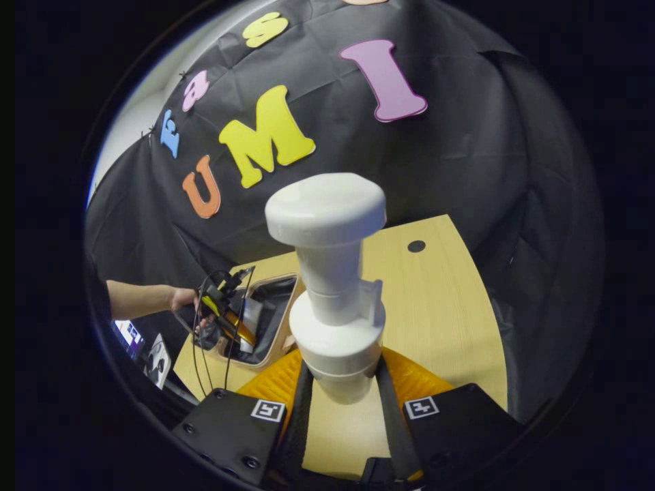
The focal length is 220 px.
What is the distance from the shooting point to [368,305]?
0.09 metres

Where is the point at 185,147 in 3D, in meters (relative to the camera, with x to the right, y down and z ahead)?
(-0.614, -0.498, 0.740)

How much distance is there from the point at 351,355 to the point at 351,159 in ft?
2.34

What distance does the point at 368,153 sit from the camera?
661 millimetres

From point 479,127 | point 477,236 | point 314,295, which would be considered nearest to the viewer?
point 314,295

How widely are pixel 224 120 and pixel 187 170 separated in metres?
0.32

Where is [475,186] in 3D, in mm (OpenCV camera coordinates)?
(508, -249, 636)

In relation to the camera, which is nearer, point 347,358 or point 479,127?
point 347,358

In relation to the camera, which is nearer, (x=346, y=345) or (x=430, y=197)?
(x=346, y=345)

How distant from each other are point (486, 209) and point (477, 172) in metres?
0.17

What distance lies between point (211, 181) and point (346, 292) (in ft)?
3.20

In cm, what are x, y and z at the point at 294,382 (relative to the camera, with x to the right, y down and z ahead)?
(-1.8, 7.6, 9.0)

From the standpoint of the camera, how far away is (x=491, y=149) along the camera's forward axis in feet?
1.75

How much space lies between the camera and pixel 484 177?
0.61m

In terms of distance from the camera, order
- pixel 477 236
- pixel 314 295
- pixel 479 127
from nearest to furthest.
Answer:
pixel 314 295 < pixel 479 127 < pixel 477 236

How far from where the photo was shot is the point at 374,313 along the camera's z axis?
8.4 cm

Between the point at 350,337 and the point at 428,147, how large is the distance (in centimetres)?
72.5

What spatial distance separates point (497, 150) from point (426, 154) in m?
0.27

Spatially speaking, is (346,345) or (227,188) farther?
(227,188)

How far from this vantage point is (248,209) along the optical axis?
0.90 meters

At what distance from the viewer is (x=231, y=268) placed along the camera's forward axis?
114.6cm

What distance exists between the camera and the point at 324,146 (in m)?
0.68

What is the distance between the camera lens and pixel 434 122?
0.54 meters
